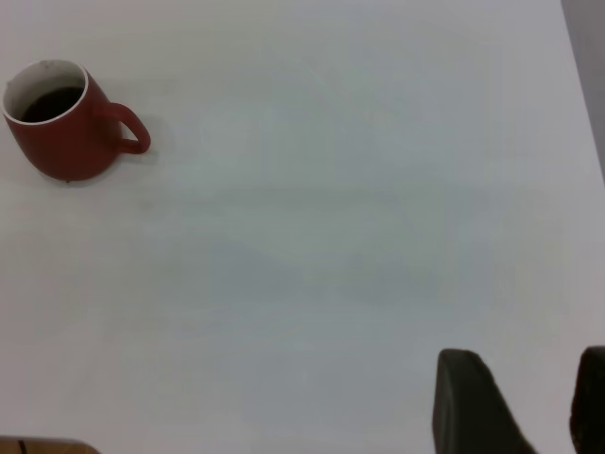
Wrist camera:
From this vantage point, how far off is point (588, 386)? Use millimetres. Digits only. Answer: 121
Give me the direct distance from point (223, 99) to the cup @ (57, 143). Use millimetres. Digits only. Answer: 179
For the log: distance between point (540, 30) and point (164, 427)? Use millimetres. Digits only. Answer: 570
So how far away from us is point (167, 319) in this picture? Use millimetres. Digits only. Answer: 497
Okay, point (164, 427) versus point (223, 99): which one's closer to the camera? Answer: point (164, 427)
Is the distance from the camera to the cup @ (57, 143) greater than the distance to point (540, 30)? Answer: no
